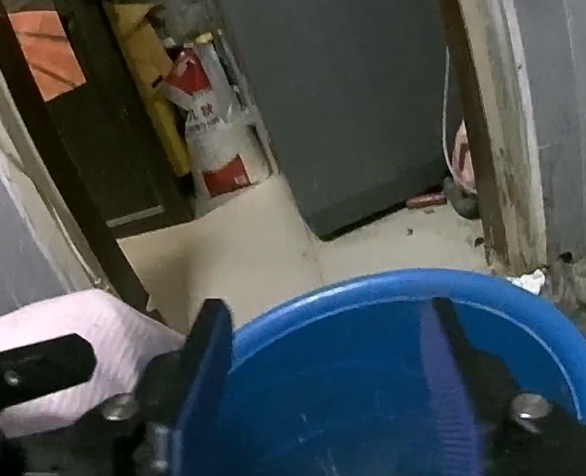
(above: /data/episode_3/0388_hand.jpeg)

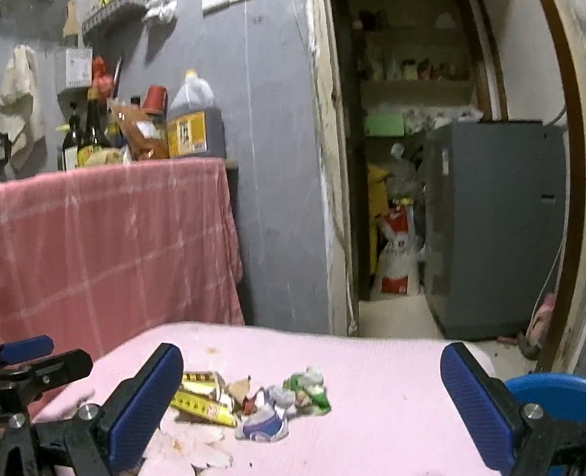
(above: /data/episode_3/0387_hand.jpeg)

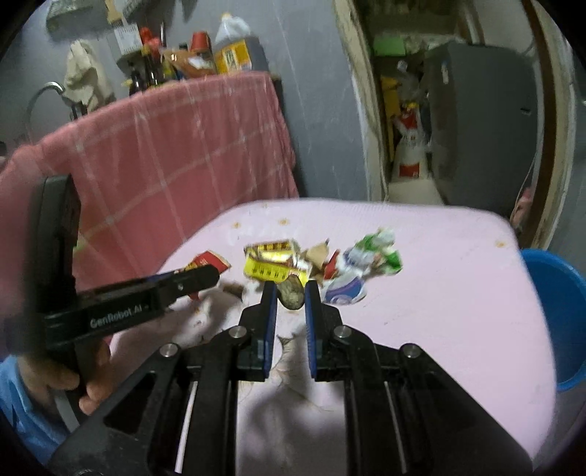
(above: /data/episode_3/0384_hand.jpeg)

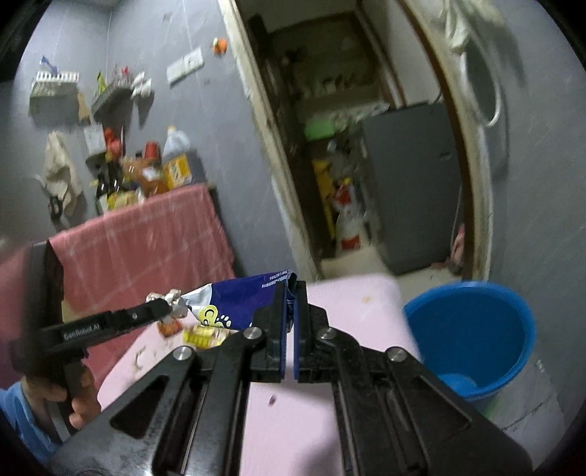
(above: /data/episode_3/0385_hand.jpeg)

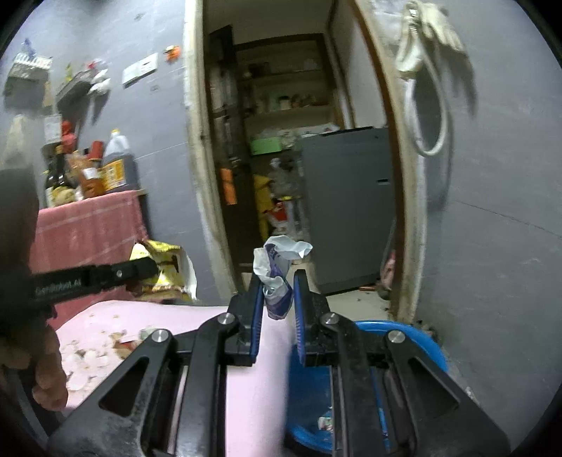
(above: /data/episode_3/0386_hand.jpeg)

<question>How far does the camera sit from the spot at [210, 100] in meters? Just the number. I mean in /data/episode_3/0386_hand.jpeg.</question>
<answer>0.696</answer>
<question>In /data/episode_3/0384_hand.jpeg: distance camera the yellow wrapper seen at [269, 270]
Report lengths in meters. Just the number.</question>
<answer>0.202</answer>
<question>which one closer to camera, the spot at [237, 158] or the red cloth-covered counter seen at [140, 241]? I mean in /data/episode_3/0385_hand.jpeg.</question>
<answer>red cloth-covered counter seen at [140, 241]</answer>
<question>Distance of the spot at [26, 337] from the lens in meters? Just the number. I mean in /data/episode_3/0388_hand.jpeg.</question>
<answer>0.261</answer>
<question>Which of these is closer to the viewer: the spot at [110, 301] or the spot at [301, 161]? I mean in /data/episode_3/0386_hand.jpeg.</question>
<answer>spot at [110, 301]</answer>
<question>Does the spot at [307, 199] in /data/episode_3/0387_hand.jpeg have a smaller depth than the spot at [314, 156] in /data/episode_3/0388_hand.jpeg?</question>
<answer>Yes</answer>
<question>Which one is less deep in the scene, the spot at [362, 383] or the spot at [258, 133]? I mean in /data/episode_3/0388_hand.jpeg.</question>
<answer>spot at [362, 383]</answer>
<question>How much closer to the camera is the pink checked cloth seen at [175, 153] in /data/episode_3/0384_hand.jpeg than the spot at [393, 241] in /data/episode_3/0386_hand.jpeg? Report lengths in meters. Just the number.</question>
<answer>0.719</answer>
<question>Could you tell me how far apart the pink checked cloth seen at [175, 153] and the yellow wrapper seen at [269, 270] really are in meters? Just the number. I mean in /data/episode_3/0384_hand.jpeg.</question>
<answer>0.247</answer>
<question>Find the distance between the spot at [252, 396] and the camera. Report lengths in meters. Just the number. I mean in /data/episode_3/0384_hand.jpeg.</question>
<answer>0.120</answer>
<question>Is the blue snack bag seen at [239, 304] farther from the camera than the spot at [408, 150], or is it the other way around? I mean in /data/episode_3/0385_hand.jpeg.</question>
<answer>spot at [408, 150]</answer>
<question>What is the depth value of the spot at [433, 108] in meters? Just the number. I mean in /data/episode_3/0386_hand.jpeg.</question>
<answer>0.518</answer>
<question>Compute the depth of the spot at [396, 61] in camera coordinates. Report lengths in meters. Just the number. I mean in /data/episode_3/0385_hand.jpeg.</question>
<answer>1.176</answer>
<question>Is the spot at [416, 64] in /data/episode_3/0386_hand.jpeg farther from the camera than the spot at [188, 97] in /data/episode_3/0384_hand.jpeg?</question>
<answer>Yes</answer>
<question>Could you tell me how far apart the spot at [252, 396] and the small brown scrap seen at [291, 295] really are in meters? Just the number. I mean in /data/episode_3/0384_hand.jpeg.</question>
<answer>0.080</answer>
